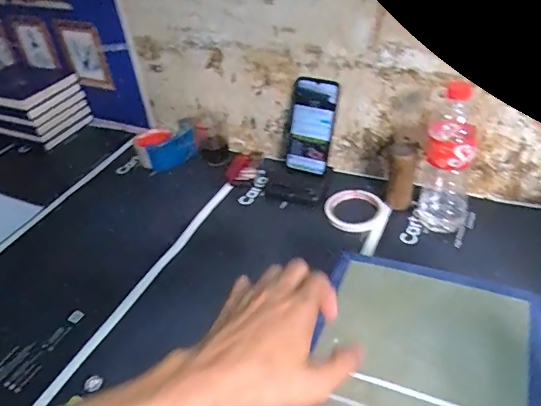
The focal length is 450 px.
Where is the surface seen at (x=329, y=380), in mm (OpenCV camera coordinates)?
(40, 122, 310)

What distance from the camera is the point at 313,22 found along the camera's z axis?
0.781 metres

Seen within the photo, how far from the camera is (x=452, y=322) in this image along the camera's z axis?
17.42 inches

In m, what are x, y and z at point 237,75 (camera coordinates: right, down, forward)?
(-0.066, -0.258, 0.911)

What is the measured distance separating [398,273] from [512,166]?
38.6 centimetres

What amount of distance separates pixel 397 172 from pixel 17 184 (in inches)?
37.13

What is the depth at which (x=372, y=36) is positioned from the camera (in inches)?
29.09

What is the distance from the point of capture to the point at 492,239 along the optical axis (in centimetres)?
69.8

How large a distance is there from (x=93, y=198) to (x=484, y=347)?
760 millimetres

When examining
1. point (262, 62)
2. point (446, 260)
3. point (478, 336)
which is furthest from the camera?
point (262, 62)

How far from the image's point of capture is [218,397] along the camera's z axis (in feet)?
0.947

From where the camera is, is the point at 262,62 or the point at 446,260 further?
the point at 262,62

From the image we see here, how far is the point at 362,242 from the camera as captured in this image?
2.385 ft

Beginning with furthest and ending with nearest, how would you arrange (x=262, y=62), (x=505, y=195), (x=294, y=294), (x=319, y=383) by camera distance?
(x=262, y=62) > (x=505, y=195) > (x=294, y=294) > (x=319, y=383)

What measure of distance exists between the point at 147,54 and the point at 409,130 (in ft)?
1.947

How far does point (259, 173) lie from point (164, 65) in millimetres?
347

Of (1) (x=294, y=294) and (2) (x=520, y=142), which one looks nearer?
(1) (x=294, y=294)

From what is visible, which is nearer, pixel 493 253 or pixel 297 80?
pixel 493 253

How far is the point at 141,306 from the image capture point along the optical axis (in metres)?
0.661

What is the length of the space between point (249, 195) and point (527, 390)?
1.840 ft

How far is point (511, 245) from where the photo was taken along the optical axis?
0.684 m

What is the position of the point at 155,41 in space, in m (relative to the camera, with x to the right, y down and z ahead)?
(-0.252, -0.353, 0.984)

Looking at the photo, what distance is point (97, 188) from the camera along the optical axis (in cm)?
94.2
